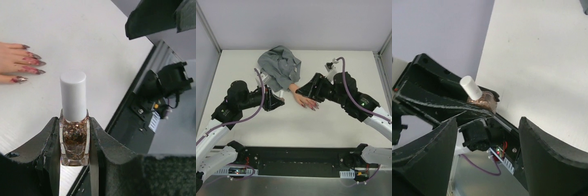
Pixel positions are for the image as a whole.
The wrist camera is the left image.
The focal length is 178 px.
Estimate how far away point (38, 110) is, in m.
0.403
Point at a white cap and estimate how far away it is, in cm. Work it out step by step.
Pixel: (73, 96)
Opposite edges: (72, 70), (74, 121)
Apparent size = sqrt((74 - 72)^2 + (121 - 70)^2) = 51 px
Actual size ≈ 3.3 cm
Distance = focal length * actual size / apparent size = 178 * 3.3 / 51 = 11.5 cm
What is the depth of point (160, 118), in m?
0.577
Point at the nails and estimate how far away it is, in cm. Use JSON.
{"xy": [42, 63], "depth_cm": 43.5}
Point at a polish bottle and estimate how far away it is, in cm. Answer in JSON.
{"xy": [75, 141], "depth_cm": 11.6}
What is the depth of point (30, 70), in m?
0.399
